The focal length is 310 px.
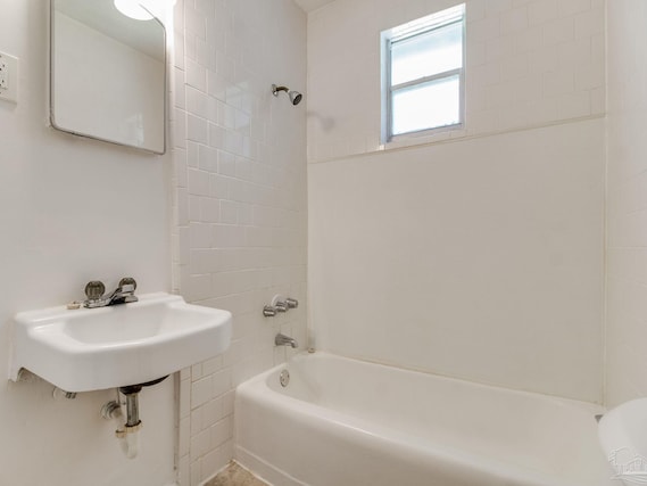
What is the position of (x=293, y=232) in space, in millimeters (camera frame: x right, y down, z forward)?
(-202, -68, 2074)

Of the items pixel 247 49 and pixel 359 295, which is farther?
pixel 359 295

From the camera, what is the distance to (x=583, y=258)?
151 centimetres

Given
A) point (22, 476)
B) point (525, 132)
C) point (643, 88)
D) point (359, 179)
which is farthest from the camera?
point (359, 179)

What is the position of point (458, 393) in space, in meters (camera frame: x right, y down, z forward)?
(0.72, 0.80, 1.70)

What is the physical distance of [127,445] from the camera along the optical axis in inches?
40.5

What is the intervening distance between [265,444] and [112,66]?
1.69m

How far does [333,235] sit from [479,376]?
1158 millimetres

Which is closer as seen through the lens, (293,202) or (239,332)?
(239,332)

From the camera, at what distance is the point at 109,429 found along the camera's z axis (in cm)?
110

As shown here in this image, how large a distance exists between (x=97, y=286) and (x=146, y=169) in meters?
0.49

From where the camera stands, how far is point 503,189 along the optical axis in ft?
5.46

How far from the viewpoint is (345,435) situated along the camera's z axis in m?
1.22

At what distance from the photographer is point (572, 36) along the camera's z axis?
1531 mm

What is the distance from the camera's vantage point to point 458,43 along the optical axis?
1.87 metres

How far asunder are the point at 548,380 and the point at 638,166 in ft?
3.37

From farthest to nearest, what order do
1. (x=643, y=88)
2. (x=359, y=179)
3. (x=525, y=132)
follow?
(x=359, y=179) → (x=525, y=132) → (x=643, y=88)

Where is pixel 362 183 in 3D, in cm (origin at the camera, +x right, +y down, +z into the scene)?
(24, -38, 203)

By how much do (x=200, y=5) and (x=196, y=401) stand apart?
1.81 meters

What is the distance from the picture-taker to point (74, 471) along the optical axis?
39.4 inches

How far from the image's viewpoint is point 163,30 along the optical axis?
125 cm

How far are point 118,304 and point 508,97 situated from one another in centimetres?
202

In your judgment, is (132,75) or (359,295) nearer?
(132,75)
